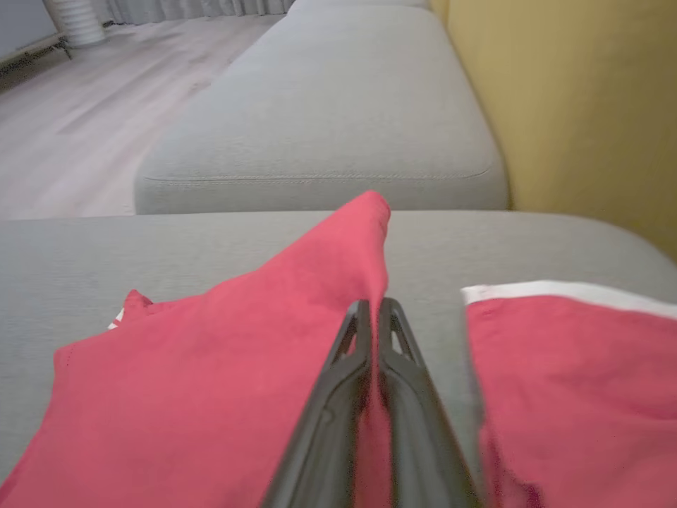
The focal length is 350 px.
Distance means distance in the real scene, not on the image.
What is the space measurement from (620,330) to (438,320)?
0.10 meters

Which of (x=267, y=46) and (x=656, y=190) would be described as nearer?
(x=656, y=190)

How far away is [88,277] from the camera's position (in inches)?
11.58

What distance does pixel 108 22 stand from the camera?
3.23 m

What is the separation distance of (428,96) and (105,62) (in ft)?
8.32

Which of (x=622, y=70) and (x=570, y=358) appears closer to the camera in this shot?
(x=570, y=358)

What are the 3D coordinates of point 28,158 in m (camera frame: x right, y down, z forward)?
(-1.169, -0.360, 1.401)

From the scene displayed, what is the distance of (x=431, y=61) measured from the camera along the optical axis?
2.376 ft

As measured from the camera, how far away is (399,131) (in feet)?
1.63

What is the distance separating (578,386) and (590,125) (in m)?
0.33

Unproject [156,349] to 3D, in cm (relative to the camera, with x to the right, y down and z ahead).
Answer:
(-9.5, 5.0, 18.6)

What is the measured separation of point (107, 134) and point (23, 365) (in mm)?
1551

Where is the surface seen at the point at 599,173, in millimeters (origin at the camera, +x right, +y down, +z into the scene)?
(296, -93, 374)

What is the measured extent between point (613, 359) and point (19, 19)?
3110 mm

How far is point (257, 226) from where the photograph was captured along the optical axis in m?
0.35

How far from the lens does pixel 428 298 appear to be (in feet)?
0.81

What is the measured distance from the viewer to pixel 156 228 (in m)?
0.35

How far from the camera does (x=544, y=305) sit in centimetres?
19.5

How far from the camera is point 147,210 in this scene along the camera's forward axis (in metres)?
0.52

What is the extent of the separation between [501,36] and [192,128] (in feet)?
1.73

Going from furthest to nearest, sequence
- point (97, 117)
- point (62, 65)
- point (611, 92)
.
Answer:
point (62, 65) > point (97, 117) > point (611, 92)

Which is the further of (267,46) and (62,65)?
(62,65)

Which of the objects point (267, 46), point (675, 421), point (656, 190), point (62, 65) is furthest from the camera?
point (62, 65)
